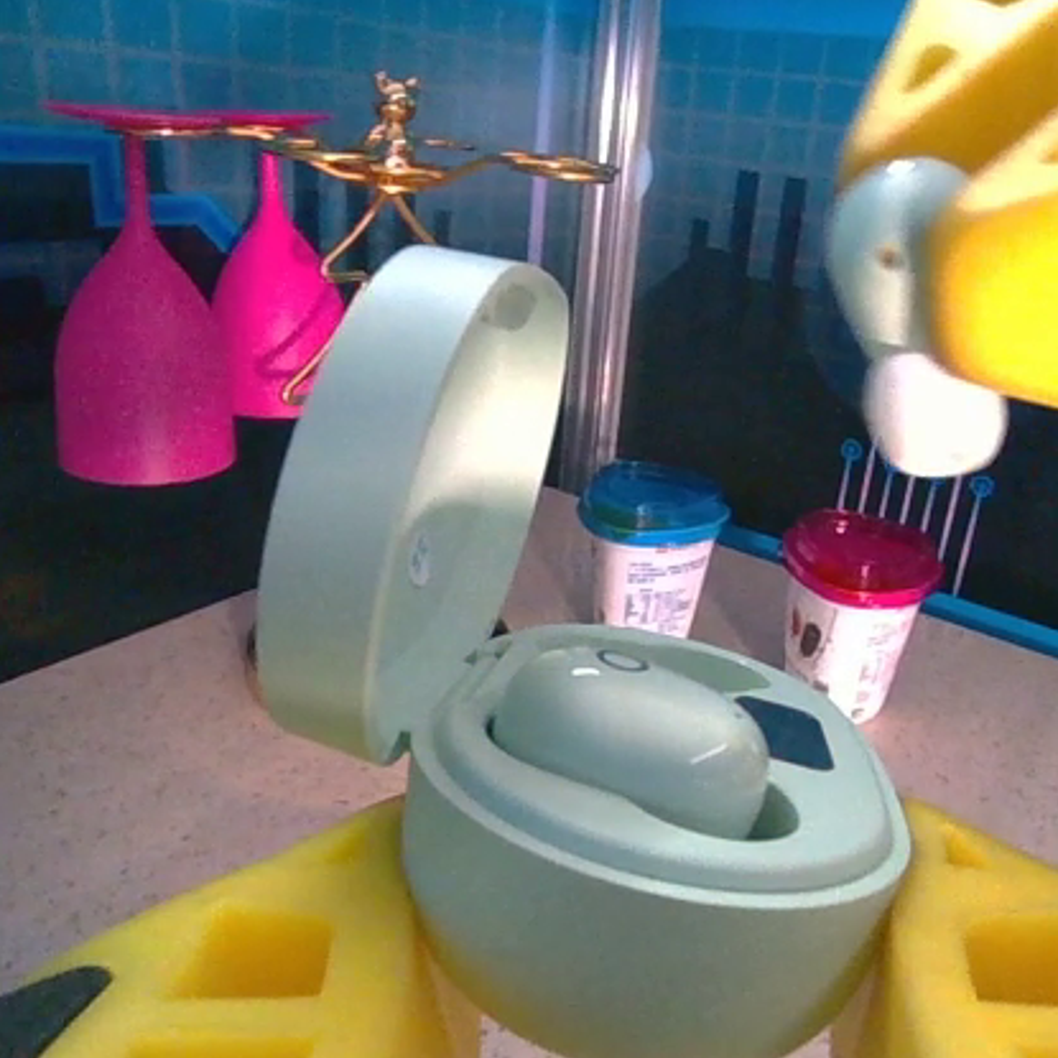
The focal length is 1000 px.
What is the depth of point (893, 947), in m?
0.065
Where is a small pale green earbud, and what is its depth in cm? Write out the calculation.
Position in the image: (628, 750)
Edges: (512, 680), (765, 784)
Size in pixels = √((765 − 512)² + (784 − 680)²) = 274 px
Real size ≈ 2.0 cm
Depth = focal length × real size ÷ size in pixels = 1000 × 2.0 ÷ 274 = 7.3 cm
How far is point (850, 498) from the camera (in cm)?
83.7
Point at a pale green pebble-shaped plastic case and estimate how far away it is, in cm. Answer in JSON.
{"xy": [641, 916], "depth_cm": 5.9}
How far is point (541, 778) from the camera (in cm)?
6.8
